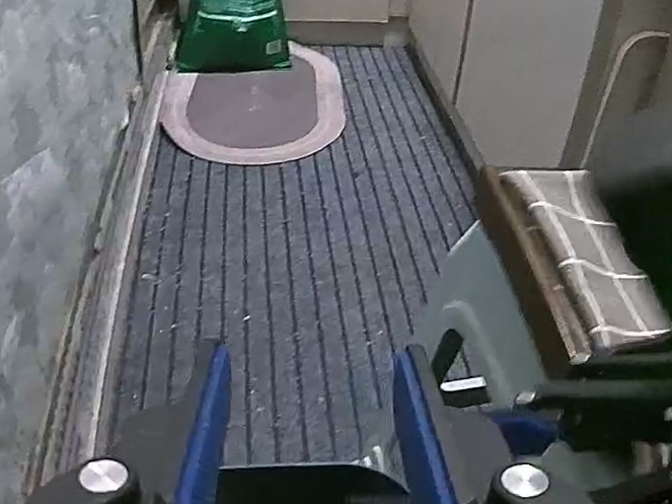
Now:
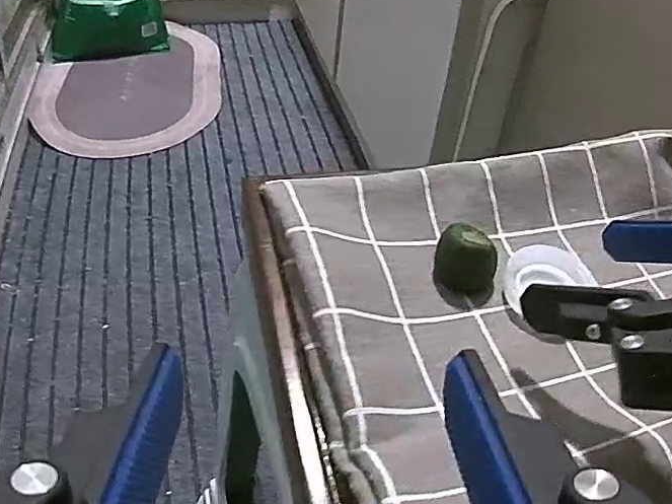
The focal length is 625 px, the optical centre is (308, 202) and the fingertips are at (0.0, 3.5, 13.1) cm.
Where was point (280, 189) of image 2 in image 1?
[517, 175]
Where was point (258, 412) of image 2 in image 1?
[481, 356]
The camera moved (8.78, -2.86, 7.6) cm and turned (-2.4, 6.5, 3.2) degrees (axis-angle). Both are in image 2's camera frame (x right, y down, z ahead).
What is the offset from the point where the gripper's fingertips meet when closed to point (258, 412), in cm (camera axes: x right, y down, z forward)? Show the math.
In image 1: (481, 356)
Lens distortion: too large to triangulate
Depth by eye ~ 28.2 cm
Right of the camera ~ -2.3 cm
Down from the camera ~ 9.9 cm
From the fingertips = (right, down, depth) - fingertips = (-2.3, 9.9, 28.2) - (0.0, 3.5, 13.1) = (-2.3, 6.4, 15.1) cm
Between the fingers? no
